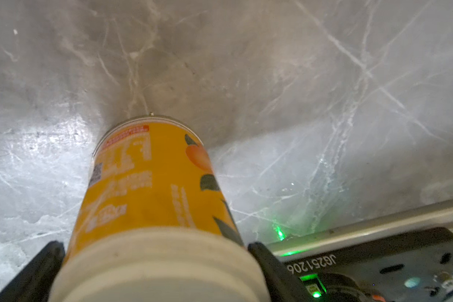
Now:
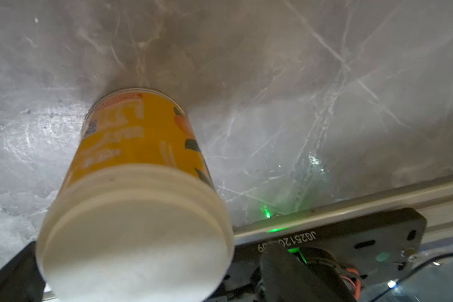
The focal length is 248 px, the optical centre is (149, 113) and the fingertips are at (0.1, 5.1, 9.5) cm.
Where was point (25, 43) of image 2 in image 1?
[4, 57]
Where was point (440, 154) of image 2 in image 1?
out of view
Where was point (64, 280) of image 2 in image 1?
out of view
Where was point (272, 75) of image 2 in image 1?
[283, 85]
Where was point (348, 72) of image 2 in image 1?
[369, 78]
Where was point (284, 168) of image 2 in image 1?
[298, 186]
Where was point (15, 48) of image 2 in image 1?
out of view
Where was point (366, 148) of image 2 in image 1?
[391, 162]
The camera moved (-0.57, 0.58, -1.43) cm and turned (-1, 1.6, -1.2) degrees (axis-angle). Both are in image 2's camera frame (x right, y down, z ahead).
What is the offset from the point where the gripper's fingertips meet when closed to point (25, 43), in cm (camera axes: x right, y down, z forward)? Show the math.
In image 1: (4, 57)
Lens distortion: small
With the camera's turn undone = (4, 57) rotated by (1, -1.6, 1.2) degrees = (-5, 48)
Parallax in x = -5 - 25 = -30 px
Pixels from centre = -5 - 149 = -154 px
Depth = (focal length · move right - pixels from centre · move ahead) / parallax = (248 · (-0.57) - (-154) · (-1.43)) / (-30) = (-141.36 - 220.22) / (-30) = -361.58 / (-30) = 12.1 cm
Right of the camera ≈ -6.2 cm
Down from the camera ≈ -3.2 cm
From the fingertips = (right, down, depth) - fingertips = (-6.2, -3.2, 12.1) - (0.1, 5.1, 9.5) = (-6.3, -8.3, 2.6) cm
Between the fingers? no
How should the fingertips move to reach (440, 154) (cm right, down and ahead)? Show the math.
In image 1: out of view, so can't triangulate
Depth by eye ≈ 17.5 cm
Right of the camera ≈ 20.6 cm
Down from the camera ≈ 2.7 cm
From the fingertips = (right, down, depth) - fingertips = (20.6, 2.7, 17.5) - (0.1, 5.1, 9.5) = (20.5, -2.4, 8.0) cm
Between the fingers? no
